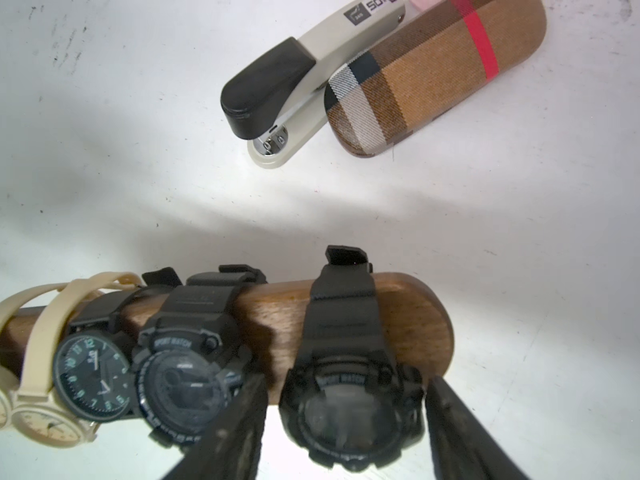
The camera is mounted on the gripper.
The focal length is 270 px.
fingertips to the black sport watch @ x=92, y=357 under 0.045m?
No

